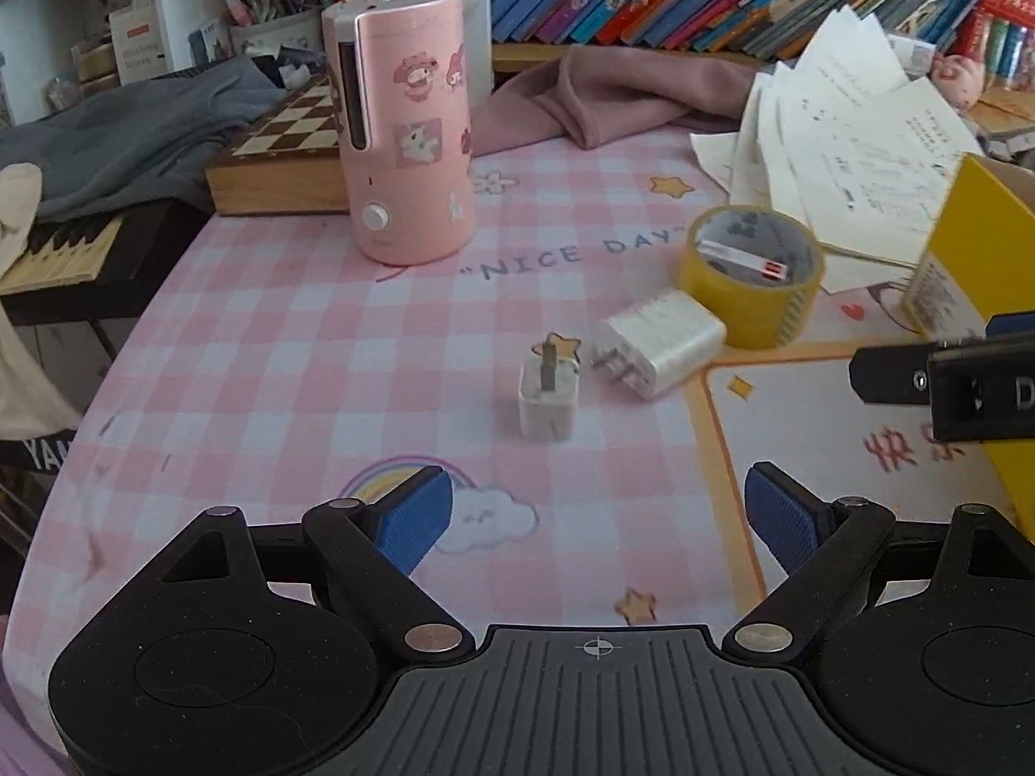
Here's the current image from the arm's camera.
Let me know whether the small white plug at column 550, row 402 exceeds 10mm in width. Answer yes or no.
Answer: yes
Find the real distance, not the image one, between the larger white charger at column 659, row 342 and the chessboard at column 283, row 150.
Answer: around 321mm
From the camera, how far is the pink cylinder at column 403, row 127?
Answer: around 282mm
What's the overall length of the small white plug at column 550, row 402?
Answer: around 47mm
Which of the small white plug at column 550, row 402 and the chessboard at column 283, row 150 is the camera farther from?
Answer: the chessboard
